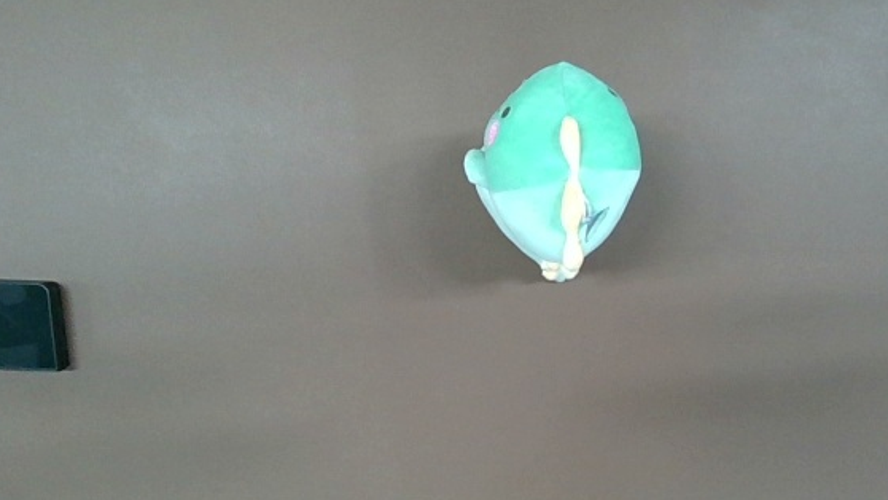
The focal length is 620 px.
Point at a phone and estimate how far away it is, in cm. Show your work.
Pixel: (19, 324)
Opposite edges: (27, 281), (27, 370)
Span in pixels = 370 - 281 = 89 px
Physical span: about 8.4 cm
Depth = focal length * physical span / span in pixels = 620 * 8.4 / 89 = 58.5 cm
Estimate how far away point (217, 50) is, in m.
0.53
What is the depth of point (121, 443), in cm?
59.9
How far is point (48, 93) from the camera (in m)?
0.54
